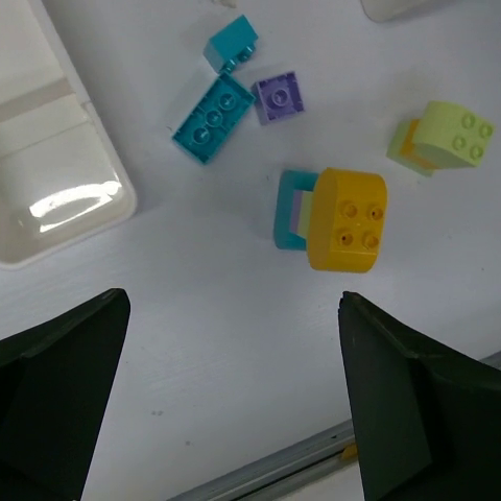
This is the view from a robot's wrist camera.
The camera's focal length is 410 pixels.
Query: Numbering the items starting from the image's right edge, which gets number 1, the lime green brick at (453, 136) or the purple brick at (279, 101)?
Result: the lime green brick
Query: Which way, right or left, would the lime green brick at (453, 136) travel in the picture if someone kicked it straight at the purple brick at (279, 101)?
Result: left
